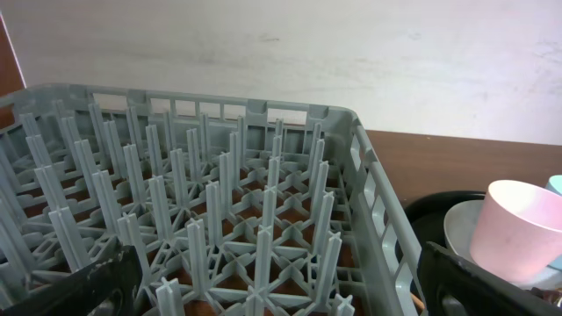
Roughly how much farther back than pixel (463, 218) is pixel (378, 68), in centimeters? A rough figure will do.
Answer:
21
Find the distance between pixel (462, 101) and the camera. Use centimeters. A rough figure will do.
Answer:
59
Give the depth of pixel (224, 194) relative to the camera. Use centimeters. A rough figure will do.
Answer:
33
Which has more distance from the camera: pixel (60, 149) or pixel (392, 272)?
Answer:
pixel (60, 149)
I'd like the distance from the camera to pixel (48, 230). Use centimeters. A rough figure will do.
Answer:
30
